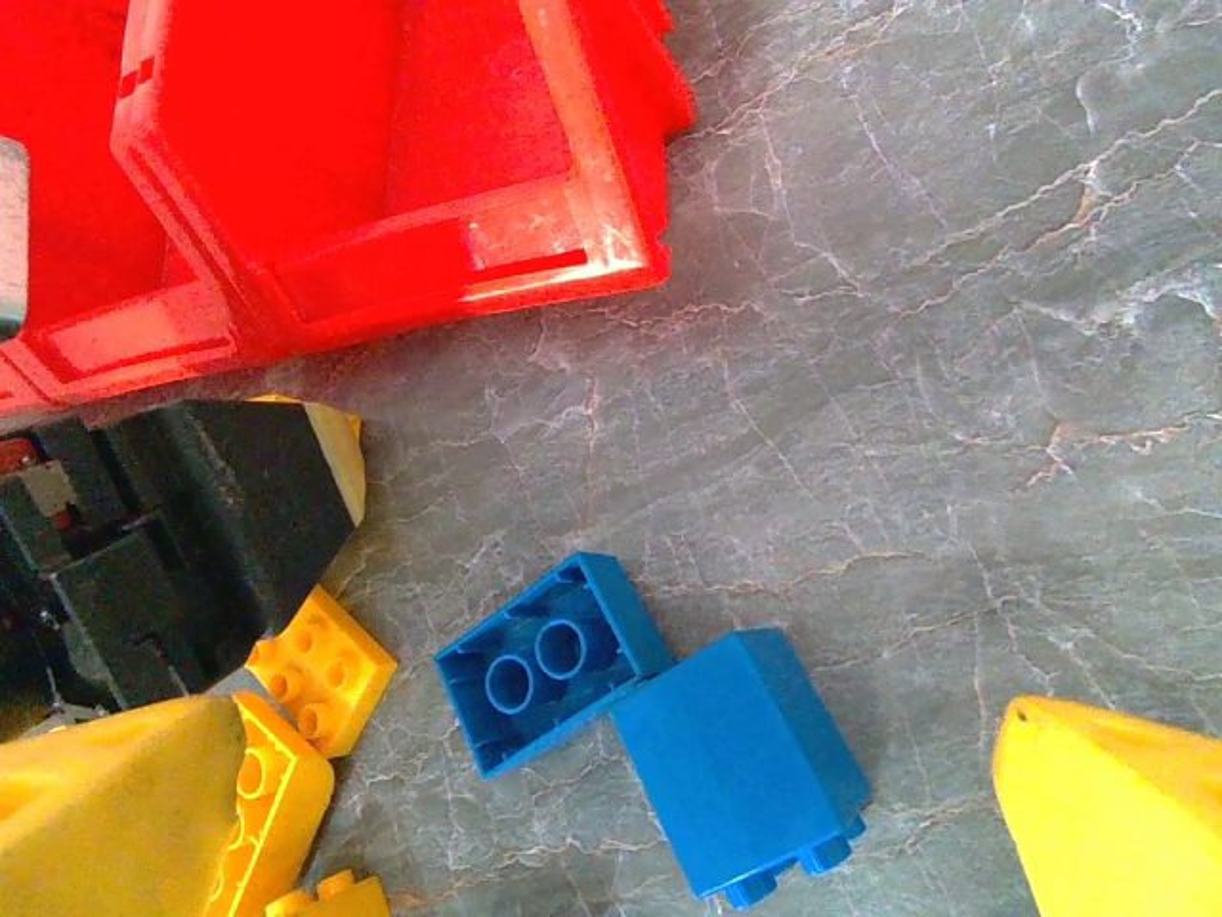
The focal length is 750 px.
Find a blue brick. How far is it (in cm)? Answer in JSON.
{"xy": [757, 788], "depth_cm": 13.4}
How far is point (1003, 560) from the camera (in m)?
0.150
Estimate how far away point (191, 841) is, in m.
0.082
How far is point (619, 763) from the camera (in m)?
0.180
